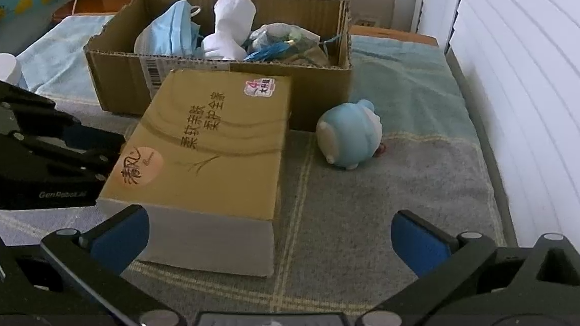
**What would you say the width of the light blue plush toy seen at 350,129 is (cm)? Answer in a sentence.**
The physical width of the light blue plush toy seen at 350,129 comes out to 4.8 cm.

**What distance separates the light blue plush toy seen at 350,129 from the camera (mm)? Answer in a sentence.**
Seen from the camera, the light blue plush toy seen at 350,129 lies at a depth of 260 mm.

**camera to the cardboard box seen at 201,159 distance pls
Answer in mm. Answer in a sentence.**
The distance from the camera to the cardboard box seen at 201,159 is 204 mm.

